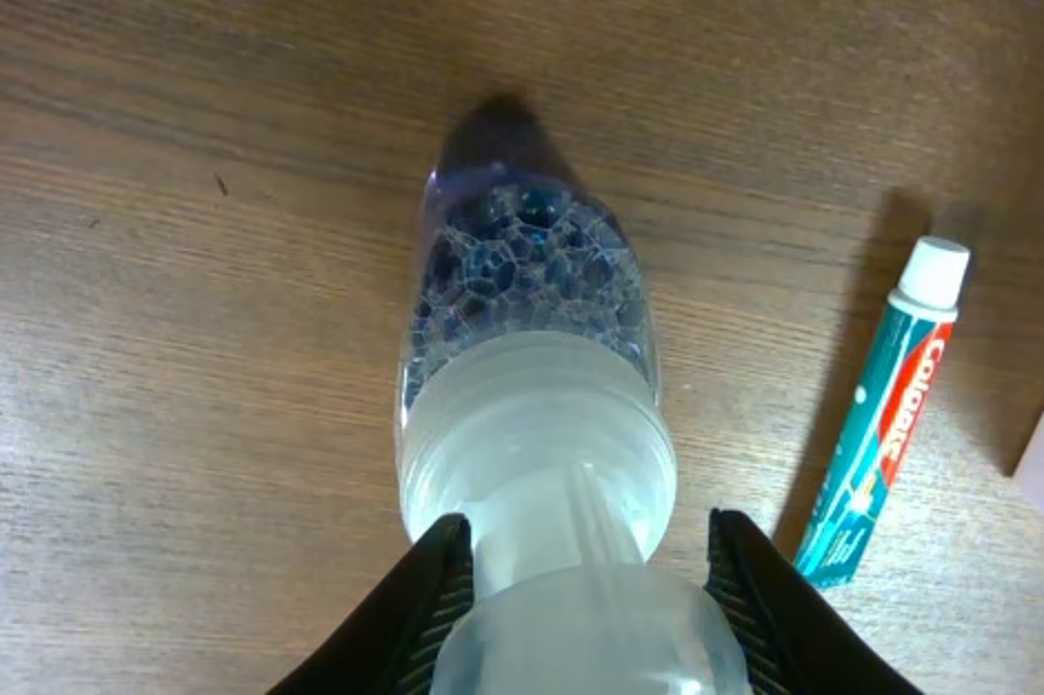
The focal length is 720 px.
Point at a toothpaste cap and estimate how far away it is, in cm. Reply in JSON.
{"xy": [931, 283], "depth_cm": 22.7}
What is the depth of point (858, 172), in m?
0.228
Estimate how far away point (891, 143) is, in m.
0.226
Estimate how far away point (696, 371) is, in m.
0.245
